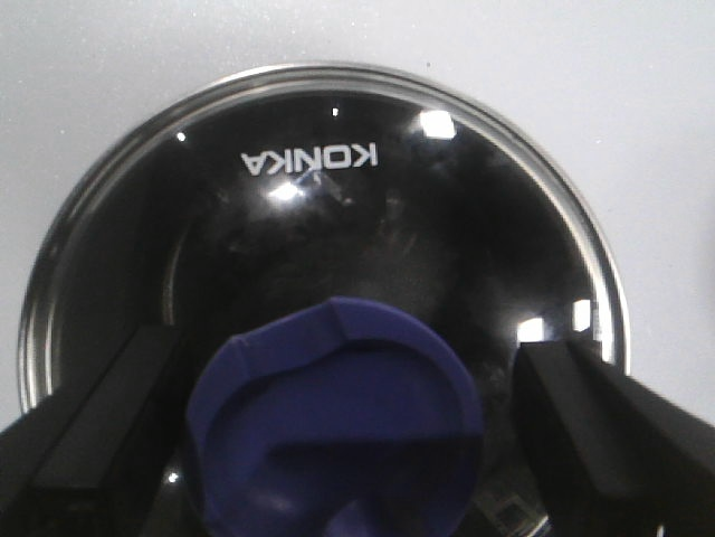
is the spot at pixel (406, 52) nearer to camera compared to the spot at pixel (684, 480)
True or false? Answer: False.
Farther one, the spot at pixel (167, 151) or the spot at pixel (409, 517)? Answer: My answer is the spot at pixel (167, 151).
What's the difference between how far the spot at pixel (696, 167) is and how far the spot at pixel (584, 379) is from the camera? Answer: 14.7 cm.
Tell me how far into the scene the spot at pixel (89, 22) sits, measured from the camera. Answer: It's roughly 23.1 cm from the lens.
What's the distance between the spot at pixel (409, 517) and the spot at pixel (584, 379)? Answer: Around 4.5 cm, point to point.
